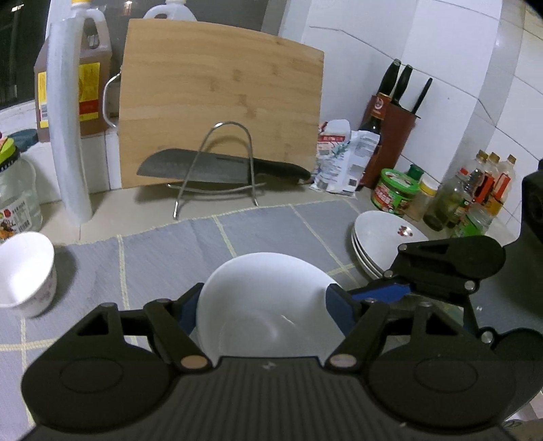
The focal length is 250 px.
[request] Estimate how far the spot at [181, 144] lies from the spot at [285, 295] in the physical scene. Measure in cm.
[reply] About 26.8 cm.
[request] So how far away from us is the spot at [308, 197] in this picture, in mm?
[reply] About 511 mm.
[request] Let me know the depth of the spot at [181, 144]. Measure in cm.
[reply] About 33.5 cm.
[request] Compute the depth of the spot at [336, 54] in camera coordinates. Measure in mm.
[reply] About 451 mm.
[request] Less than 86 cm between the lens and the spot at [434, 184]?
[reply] Yes.
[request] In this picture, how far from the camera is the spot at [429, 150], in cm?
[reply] About 53.9 cm.
